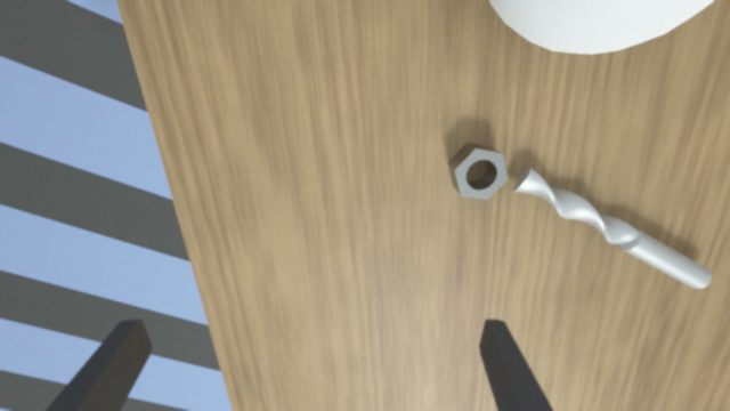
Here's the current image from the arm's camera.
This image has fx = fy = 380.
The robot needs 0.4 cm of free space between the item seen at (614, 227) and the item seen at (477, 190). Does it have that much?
Yes.

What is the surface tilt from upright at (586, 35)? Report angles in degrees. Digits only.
27

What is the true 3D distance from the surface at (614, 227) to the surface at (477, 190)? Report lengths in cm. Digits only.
6.7

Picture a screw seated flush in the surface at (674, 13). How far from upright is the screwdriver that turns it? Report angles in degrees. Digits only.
50

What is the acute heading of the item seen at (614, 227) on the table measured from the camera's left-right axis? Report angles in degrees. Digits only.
29

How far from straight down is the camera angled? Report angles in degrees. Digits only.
24

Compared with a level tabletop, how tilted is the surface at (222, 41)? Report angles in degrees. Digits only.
0

